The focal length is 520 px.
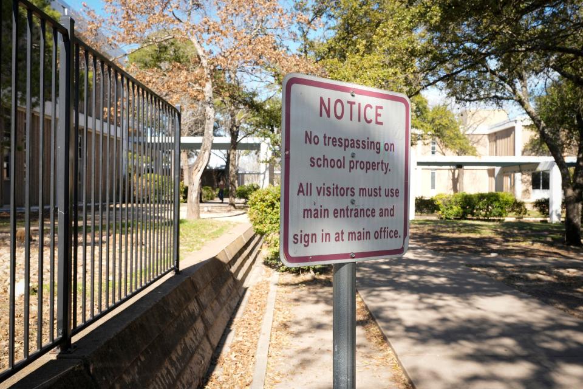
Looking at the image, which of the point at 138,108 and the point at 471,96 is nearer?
the point at 138,108

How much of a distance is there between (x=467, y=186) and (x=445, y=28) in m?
40.9

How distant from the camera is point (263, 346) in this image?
18.1ft

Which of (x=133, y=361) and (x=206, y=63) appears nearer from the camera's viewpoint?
(x=133, y=361)

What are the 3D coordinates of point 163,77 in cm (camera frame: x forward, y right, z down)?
(1709, -422, -384)

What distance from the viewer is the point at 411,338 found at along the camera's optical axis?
5613 millimetres

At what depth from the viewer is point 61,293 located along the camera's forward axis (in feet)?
9.18

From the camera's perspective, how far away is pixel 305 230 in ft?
5.82

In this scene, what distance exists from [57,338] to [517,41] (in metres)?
10.3

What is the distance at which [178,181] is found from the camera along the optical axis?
222 inches

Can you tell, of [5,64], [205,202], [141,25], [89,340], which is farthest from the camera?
[205,202]

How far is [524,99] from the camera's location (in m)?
16.1

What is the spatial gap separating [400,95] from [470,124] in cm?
5664

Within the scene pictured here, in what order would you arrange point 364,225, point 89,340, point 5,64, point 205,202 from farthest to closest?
point 205,202 > point 5,64 > point 89,340 > point 364,225

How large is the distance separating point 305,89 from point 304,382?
346 centimetres

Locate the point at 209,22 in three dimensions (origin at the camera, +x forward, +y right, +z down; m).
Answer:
(16.08, -2.54, -5.32)

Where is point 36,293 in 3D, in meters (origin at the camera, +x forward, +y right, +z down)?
(5.10, -2.50, 0.97)

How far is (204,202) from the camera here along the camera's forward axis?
4362 cm

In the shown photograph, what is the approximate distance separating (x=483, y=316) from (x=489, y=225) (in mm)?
18295

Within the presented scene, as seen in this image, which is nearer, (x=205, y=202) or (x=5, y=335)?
(x=5, y=335)

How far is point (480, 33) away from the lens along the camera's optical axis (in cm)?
1169

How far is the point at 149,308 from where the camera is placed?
372 cm

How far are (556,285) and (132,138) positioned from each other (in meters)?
7.71
